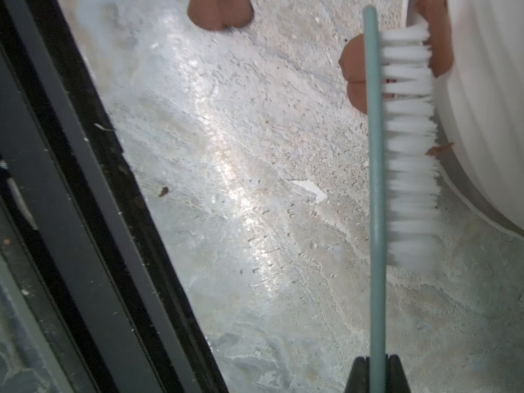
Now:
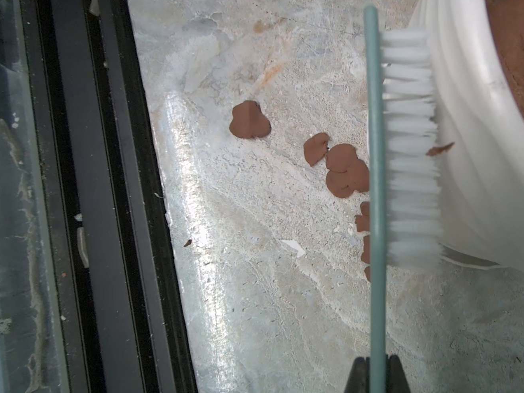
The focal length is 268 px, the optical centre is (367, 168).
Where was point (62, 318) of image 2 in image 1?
[24, 293]
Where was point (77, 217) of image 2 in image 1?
[1, 164]
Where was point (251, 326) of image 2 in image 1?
[266, 290]
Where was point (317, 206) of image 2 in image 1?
[337, 131]
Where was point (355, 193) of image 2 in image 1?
hidden
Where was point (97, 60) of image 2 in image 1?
out of view
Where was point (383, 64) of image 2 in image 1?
moved
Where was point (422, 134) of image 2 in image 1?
moved
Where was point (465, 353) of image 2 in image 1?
out of view
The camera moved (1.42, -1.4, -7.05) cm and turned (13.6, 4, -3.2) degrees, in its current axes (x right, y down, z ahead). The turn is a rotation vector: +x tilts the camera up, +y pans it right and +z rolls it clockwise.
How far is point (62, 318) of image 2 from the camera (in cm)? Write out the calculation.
Match in image 1: (24, 293)
Lens distortion: small, but non-square pixels can throw off triangulation
Depth ≈ 18.1 cm
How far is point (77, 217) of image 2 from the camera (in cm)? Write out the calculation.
Match in image 1: (1, 164)
Lens distortion: small
Corrected for the turn = (1, 164) rotated by (-13.6, -4, 3.2) degrees = (-66, 208)
Shift in x = -66 - 77 = -143 px
Pixels from centre = -66 - 367 = -433 px
Depth = (focal length × move right - pixels from centre × move ahead) / shift = (268 × 1.42 - (-433) × (-7.05)) / (-143) = (380.56 - 3052.65) / (-143) = -2672.09 / (-143) = 18.7 cm
